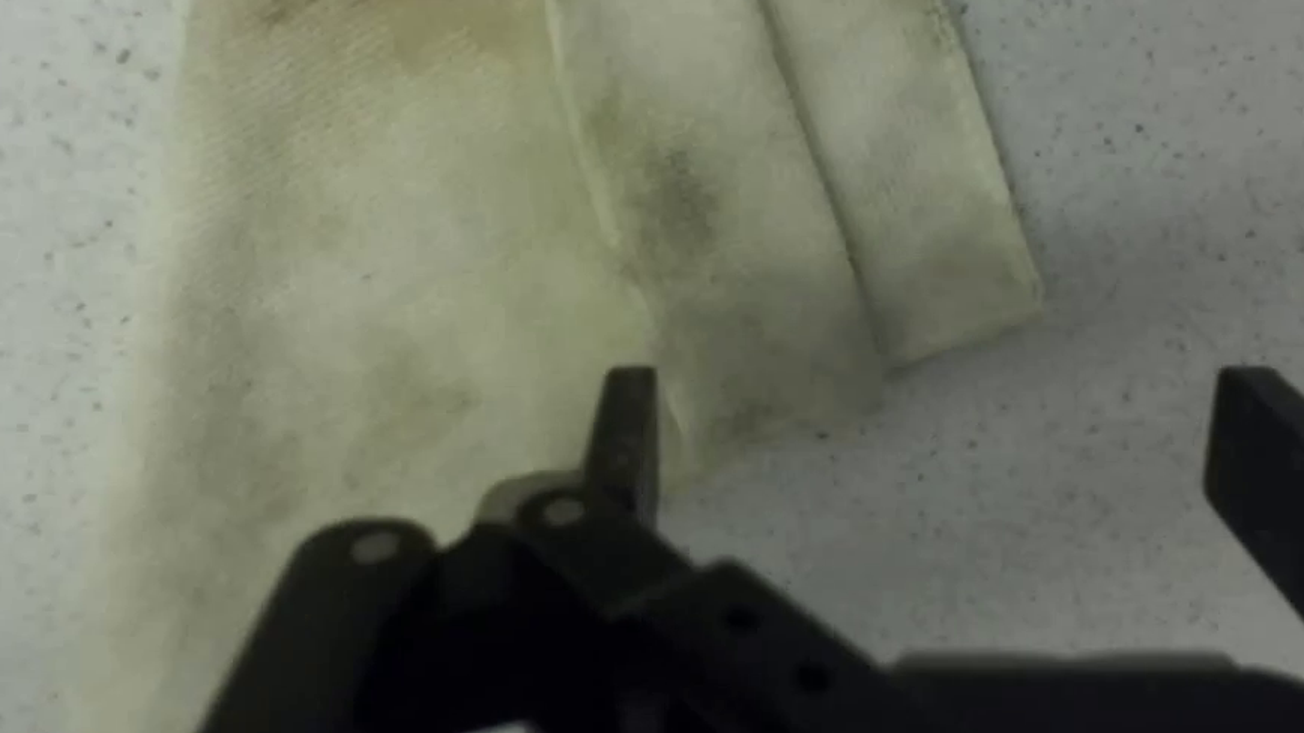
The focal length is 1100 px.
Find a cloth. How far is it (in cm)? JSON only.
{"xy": [583, 143], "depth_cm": 23.8}
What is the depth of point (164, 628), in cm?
26.5
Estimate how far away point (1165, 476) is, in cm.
30.0
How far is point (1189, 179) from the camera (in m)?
0.266
